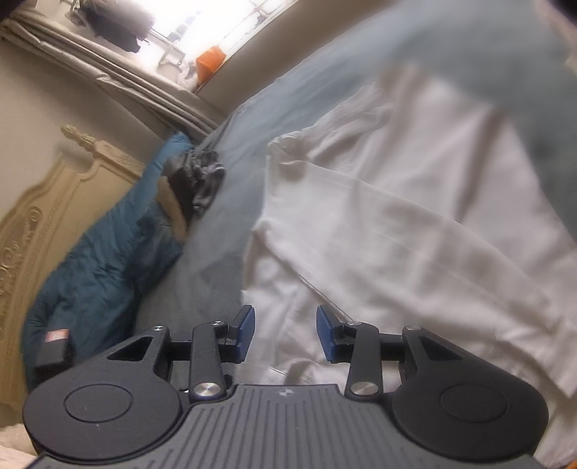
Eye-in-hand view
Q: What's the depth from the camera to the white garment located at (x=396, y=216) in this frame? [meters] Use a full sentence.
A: The scene depth at the white garment located at (x=396, y=216) is 0.263 m.
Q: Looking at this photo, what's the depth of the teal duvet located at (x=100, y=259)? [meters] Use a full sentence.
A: The distance between the lens and the teal duvet located at (x=100, y=259) is 0.836 m.
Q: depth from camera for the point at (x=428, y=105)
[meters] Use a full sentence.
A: From where the picture was taken, the point at (x=428, y=105) is about 0.280 m away.
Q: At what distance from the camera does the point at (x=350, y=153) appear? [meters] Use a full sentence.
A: Measured from the camera, the point at (x=350, y=153) is 0.361 m away.
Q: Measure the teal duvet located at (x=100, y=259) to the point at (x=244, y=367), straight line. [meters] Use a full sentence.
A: Measured in 3D, the distance from the teal duvet located at (x=100, y=259) to the point at (x=244, y=367) is 0.829 m.
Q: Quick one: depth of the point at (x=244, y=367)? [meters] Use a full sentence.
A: The distance between the camera and the point at (x=244, y=367) comes out to 0.328 m.
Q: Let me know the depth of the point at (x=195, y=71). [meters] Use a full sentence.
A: The range from the camera to the point at (x=195, y=71) is 1.570 m.
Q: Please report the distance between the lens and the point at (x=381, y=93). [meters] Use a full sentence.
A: The range from the camera to the point at (x=381, y=93) is 0.349 m.
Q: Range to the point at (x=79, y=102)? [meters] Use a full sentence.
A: Along the camera's viewing axis, the point at (x=79, y=102) is 1.174 m out.
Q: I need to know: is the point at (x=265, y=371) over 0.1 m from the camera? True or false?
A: True.
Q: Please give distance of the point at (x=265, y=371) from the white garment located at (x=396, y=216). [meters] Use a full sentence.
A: From the point at (x=265, y=371) to the white garment located at (x=396, y=216) it is 0.235 m.
